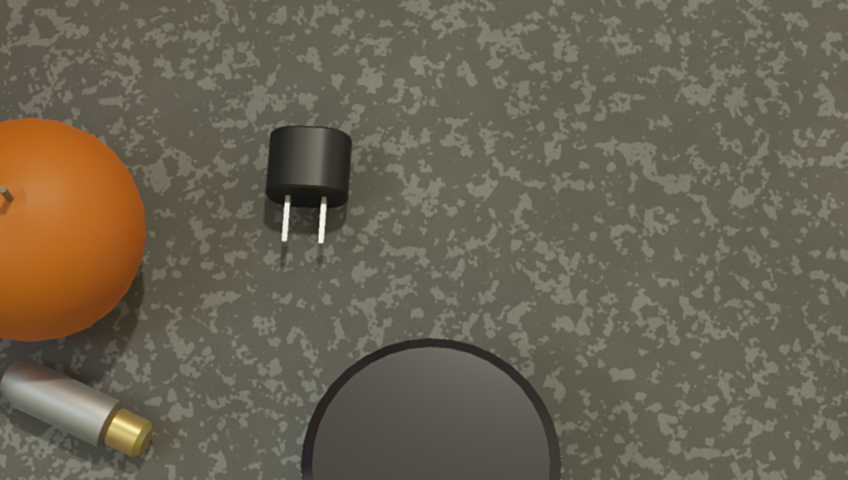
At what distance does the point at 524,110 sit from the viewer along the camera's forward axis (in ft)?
2.194

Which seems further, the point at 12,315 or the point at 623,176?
the point at 623,176

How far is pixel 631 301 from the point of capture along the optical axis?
648 mm

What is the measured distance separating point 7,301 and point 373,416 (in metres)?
0.124

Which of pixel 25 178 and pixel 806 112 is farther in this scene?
pixel 806 112

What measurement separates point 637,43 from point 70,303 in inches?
8.95

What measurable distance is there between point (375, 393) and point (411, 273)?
0.062 meters

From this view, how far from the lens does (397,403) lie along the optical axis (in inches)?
23.74

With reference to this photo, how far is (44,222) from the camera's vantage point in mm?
588

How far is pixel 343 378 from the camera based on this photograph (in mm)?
608

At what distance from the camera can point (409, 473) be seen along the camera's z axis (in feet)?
1.956

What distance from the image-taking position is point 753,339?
0.644m

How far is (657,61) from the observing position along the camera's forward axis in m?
0.673

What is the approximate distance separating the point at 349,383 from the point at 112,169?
0.346ft

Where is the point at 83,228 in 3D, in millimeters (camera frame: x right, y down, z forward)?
(-109, -4, 592)

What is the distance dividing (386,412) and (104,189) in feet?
0.384

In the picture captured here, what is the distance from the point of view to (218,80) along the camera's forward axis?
2.209ft

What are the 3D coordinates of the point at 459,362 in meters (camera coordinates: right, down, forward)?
(0.012, 0.040, 0.607)

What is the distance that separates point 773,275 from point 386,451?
15.5 centimetres

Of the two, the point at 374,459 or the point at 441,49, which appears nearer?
the point at 374,459

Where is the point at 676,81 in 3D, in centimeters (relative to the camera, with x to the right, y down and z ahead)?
(9.2, -5.8, 67.1)
